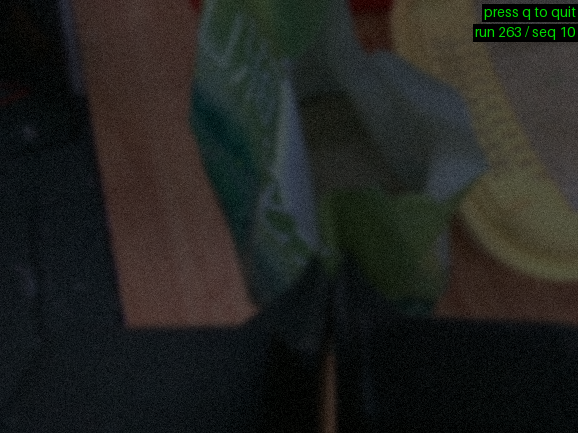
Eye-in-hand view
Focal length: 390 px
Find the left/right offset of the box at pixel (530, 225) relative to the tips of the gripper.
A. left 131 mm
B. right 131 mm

B. right 131 mm

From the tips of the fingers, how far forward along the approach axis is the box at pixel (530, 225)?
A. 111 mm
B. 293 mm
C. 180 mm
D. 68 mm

D. 68 mm

